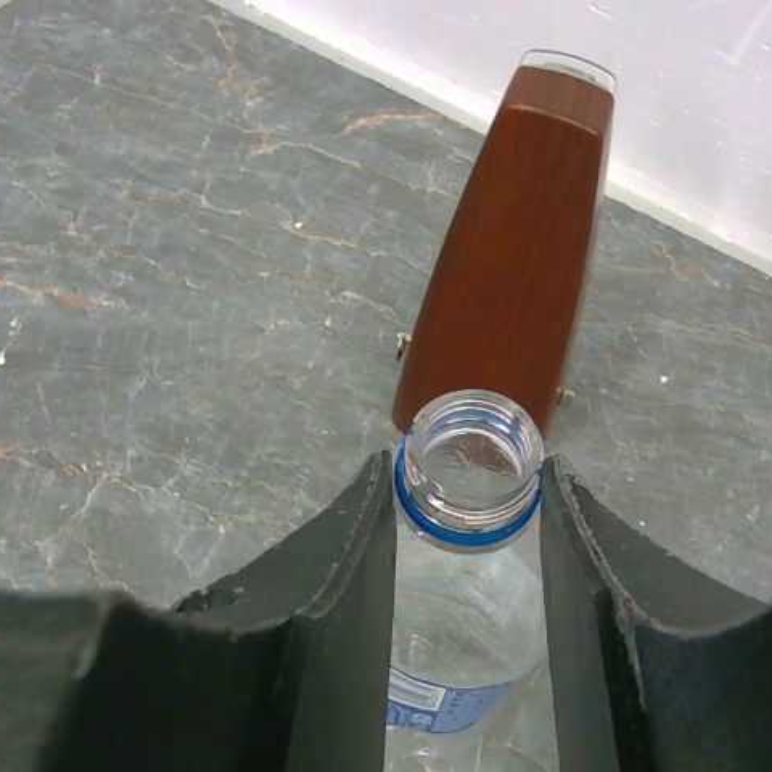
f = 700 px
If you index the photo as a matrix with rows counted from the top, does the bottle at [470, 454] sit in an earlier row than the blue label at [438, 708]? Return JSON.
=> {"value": "yes"}
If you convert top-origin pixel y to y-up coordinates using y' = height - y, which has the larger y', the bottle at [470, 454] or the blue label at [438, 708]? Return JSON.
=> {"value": "the bottle"}
